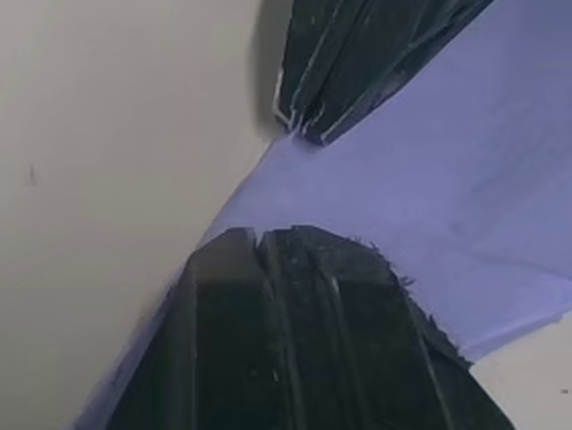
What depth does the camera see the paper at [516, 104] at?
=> 11.1 cm
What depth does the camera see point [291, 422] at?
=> 6.1 cm
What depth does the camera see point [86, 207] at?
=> 9.7 cm
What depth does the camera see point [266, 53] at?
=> 11.2 cm
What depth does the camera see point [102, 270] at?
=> 9.4 cm
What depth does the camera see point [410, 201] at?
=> 10.5 cm
